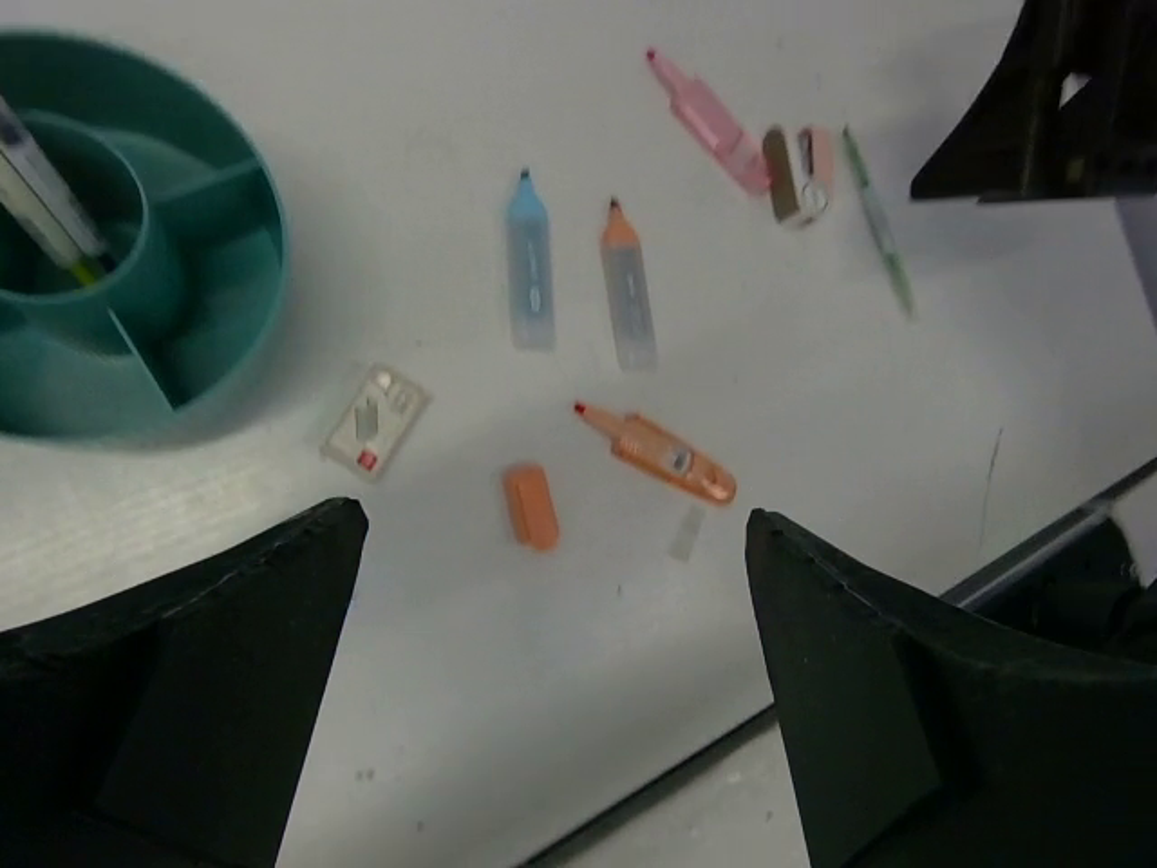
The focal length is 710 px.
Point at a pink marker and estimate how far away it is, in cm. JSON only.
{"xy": [696, 107], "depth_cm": 44.6}
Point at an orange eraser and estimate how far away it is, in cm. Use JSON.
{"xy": [528, 489], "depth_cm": 38.3}
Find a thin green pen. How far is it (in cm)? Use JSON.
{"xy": [881, 234], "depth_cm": 50.2}
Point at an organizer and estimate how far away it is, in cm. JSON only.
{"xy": [114, 357], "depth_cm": 31.0}
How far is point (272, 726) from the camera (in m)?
0.109
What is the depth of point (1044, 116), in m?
0.322
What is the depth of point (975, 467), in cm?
51.8
